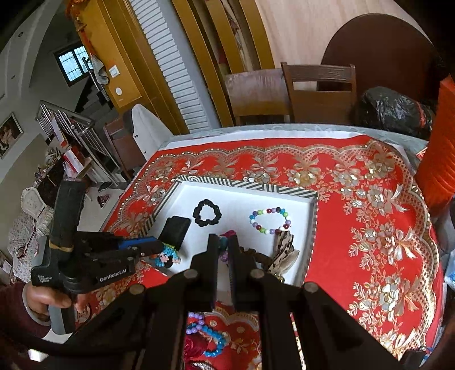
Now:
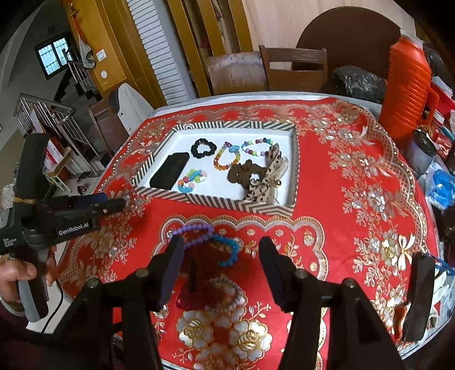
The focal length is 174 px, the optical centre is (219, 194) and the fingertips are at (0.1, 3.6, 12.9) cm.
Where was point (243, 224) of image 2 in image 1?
[234, 320]
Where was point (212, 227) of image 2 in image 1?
[203, 319]
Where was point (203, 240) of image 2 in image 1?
[192, 332]
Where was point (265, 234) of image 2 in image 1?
[255, 334]
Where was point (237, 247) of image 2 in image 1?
[223, 342]
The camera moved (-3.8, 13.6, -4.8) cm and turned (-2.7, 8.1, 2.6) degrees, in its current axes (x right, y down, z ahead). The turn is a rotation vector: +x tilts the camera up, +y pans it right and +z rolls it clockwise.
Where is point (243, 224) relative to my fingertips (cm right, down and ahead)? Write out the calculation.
In image 1: (234, 320)
Lens distortion: too large to triangulate
Depth by eye ~ 27.7 cm
Right of the camera = (x - centre x) * depth / focal length = (243 - 219) * 27.7 / 174 = 3.8 cm
Down from the camera = (y - centre y) * depth / focal length = (224 - 194) * 27.7 / 174 = 4.8 cm
Offset = (right, down, depth) - fingertips = (3.8, 4.8, 27.7) - (0.1, 3.6, 12.9) = (3.7, 1.2, 14.8) cm
Would the fingertips close on that exact spot? no
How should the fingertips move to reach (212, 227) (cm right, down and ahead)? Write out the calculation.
In image 1: (203, 319)
Lens distortion: too large to triangulate
Depth by eye ~ 27.6 cm
Right of the camera = (x - centre x) * depth / focal length = (212 - 219) * 27.6 / 174 = -1.1 cm
Down from the camera = (y - centre y) * depth / focal length = (227 - 194) * 27.6 / 174 = 5.2 cm
Offset = (right, down, depth) - fingertips = (-1.1, 5.2, 27.6) - (0.1, 3.6, 12.9) = (-1.2, 1.6, 14.7) cm
Would the fingertips close on that exact spot? no
